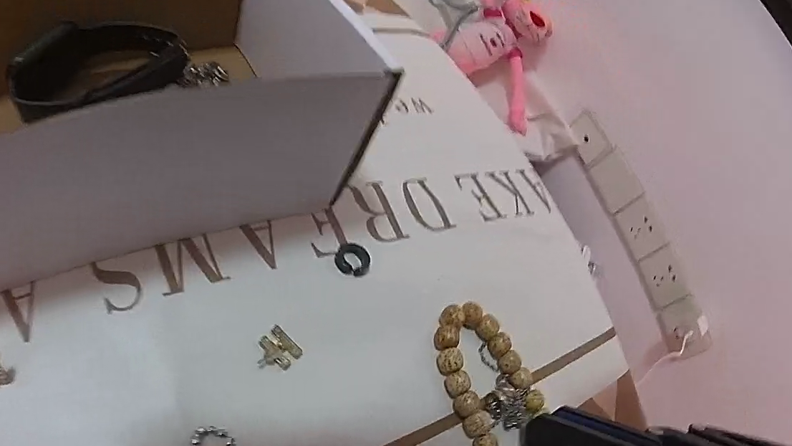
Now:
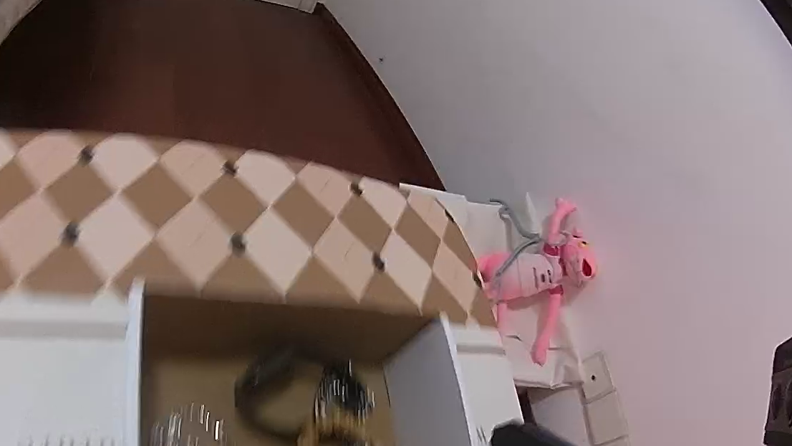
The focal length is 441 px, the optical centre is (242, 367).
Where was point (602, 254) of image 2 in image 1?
[552, 7]
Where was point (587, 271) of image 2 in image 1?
[539, 23]
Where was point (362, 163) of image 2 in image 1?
hidden
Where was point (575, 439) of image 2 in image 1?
[588, 212]
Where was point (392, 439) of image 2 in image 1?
hidden
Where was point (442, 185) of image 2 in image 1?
out of view
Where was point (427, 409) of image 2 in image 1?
[282, 32]
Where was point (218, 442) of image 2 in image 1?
hidden
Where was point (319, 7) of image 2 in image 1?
out of view
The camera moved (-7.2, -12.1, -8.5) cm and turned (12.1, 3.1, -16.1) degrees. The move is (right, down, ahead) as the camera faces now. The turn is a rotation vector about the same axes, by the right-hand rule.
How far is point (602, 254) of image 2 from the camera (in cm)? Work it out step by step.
Match in image 1: (552, 7)
Lens distortion: too large to triangulate
Depth ≈ 62.4 cm
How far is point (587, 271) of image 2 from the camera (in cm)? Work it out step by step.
Match in image 1: (539, 23)
Lens distortion: too large to triangulate
Depth ≈ 61.4 cm
